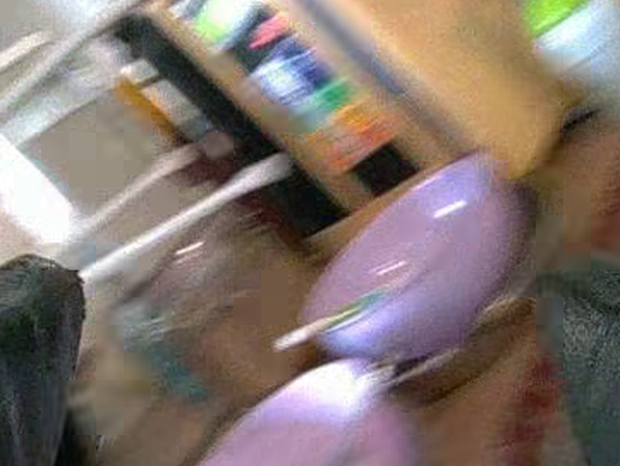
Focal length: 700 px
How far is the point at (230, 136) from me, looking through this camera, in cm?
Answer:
Around 58.1 centimeters
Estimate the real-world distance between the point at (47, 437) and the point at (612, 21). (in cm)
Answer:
Around 44.0 centimeters
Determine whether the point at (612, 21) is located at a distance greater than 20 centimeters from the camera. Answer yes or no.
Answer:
Yes
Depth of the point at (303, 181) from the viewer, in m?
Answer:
Around 0.571 meters
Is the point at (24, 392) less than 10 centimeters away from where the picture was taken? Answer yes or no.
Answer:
Yes
